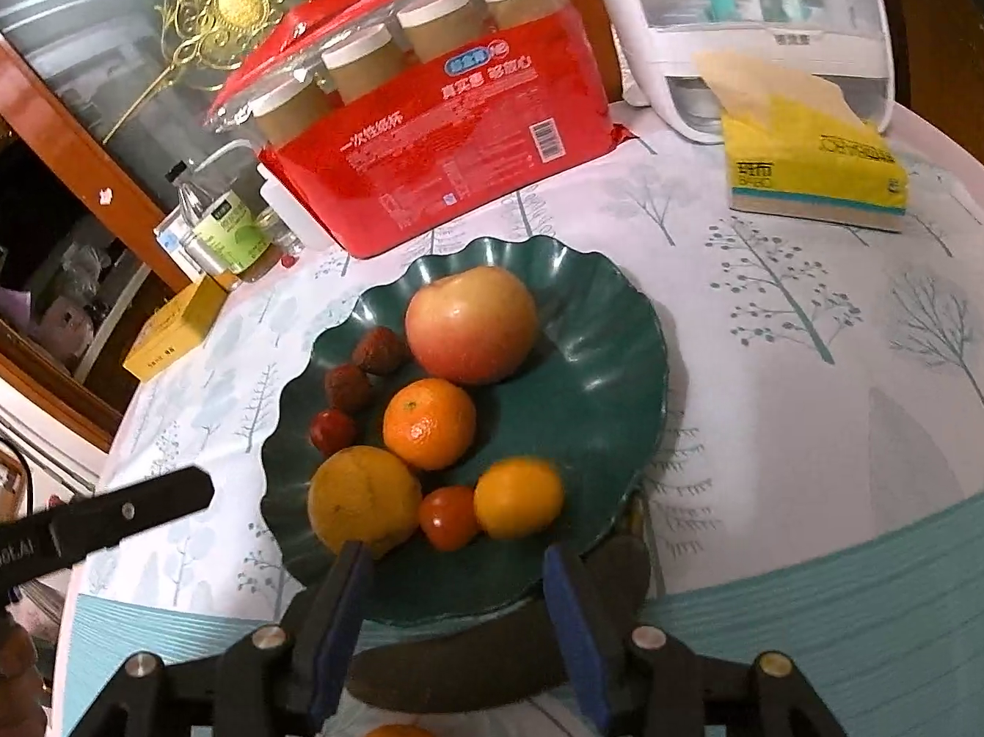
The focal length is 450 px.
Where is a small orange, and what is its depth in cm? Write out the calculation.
Location: (518, 499)
Opposite edges: (474, 511), (561, 482)
Size in pixels = √((561 - 474)² + (511 - 482)²) = 92 px
Real size ≈ 3.5 cm
Distance from the camera = focal length · real size / size in pixels = 450 · 3.5 / 92 = 17.1 cm
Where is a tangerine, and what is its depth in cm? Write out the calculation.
Location: (430, 423)
Opposite edges: (394, 395), (467, 451)
Size in pixels = √((467 - 394)² + (451 - 395)²) = 92 px
Real size ≈ 4.4 cm
Distance from the camera = focal length · real size / size in pixels = 450 · 4.4 / 92 = 21.5 cm
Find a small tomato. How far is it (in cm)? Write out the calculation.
Location: (450, 517)
Opposite edges: (442, 487), (455, 550)
Size in pixels = √((455 - 442)² + (550 - 487)²) = 64 px
Real size ≈ 2.8 cm
Distance from the camera = focal length · real size / size in pixels = 450 · 2.8 / 64 = 19.7 cm
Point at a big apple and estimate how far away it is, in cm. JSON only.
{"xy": [472, 326], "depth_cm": 20.1}
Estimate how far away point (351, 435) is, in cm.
25.8
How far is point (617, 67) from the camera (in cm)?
35.6
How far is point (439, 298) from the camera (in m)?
0.205
